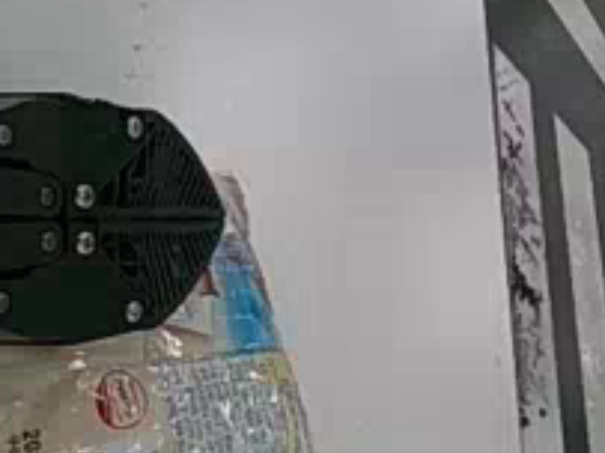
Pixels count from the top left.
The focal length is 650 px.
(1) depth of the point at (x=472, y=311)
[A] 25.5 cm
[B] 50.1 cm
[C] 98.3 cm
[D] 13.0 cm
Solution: B
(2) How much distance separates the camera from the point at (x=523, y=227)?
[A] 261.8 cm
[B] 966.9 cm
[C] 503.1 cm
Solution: A
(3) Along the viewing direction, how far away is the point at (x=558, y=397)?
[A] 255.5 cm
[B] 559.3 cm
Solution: A
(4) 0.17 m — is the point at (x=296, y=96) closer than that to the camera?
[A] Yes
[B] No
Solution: B
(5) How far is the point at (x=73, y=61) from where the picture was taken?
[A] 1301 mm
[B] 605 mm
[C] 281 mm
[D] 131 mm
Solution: C
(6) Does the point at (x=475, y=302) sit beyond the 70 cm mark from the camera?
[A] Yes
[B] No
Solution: B
